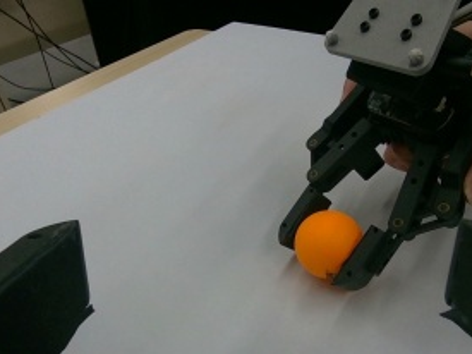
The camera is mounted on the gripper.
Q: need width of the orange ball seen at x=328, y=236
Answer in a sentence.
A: To grasp the orange ball seen at x=328, y=236, the gripper must open about 32 mm.
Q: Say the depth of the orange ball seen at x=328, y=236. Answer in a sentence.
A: Along the camera's viewing axis, the orange ball seen at x=328, y=236 is 210 mm out.
